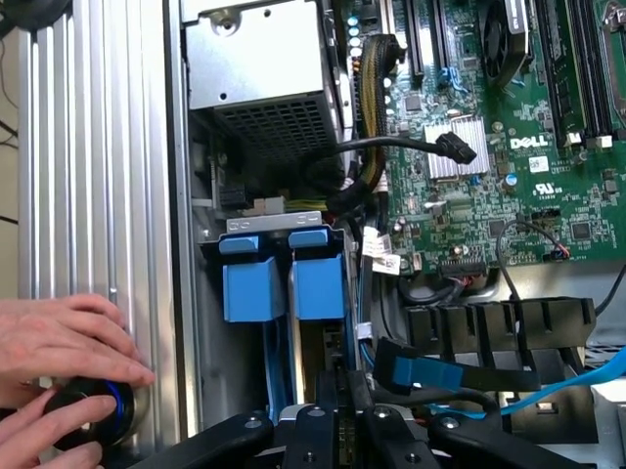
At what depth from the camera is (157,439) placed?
1.128 ft

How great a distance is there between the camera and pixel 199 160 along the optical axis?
18.8 centimetres

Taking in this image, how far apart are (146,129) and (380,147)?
0.253 metres

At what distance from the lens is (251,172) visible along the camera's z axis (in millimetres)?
231

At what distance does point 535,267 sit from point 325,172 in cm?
18.3

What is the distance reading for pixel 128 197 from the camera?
37.2 centimetres

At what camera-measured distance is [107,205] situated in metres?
0.374

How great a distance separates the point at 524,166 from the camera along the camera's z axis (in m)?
0.296

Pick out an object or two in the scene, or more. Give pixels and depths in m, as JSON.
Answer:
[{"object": "disk", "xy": [301, 337], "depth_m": 0.178}]

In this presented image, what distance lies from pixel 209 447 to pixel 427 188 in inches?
10.18

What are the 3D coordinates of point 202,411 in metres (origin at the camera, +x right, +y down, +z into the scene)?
(-0.048, 0.076, 0.167)

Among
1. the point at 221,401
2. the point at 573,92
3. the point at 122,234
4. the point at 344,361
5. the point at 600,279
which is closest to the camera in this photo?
the point at 344,361

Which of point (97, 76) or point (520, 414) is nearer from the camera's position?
point (520, 414)

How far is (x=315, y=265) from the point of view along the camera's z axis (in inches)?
6.81

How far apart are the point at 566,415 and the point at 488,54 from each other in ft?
0.792

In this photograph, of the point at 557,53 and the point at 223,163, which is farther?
the point at 557,53

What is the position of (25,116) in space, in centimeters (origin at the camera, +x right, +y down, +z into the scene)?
(-29.8, -12.7, 39.6)

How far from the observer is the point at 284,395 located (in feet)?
0.643
